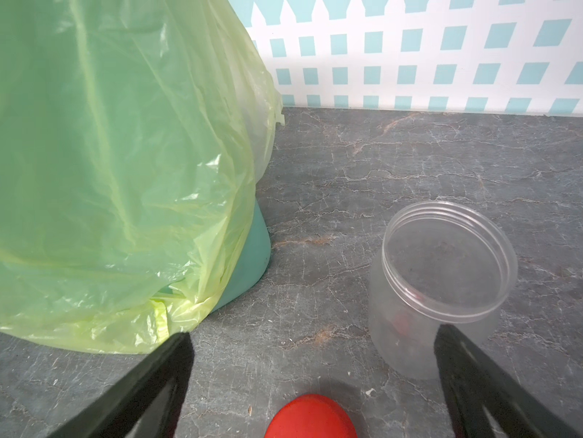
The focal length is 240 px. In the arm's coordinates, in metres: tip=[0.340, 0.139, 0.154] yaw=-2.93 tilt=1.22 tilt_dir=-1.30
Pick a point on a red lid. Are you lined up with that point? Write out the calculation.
Red lid: pixel (312, 418)
Where the gripper would land if lowered straight down: (334, 403)
Offset right in the image ~ -0.015 m
Offset up in the image ~ -0.009 m
Image right, in the arm's axes = (cos(yaw), sin(yaw)) = (cos(-2.93), sin(-2.93)) = (-0.978, -0.210)
Image up, in the arm's axes = (-sin(yaw), cos(yaw)) = (0.210, -0.978)
Move = offset right * image right + offset up * image up = -0.015 * (-0.978, -0.210) + (-0.009) * (0.210, -0.978) = (0.013, 0.012) m
Goal = tip + move = (0.340, 0.139) + (0.013, 0.012) = (0.353, 0.151) m
Distance to move = sqrt(0.013**2 + 0.012**2) = 0.018 m
Lined up (within 0.02 m)? 0.018 < 0.02, so yes
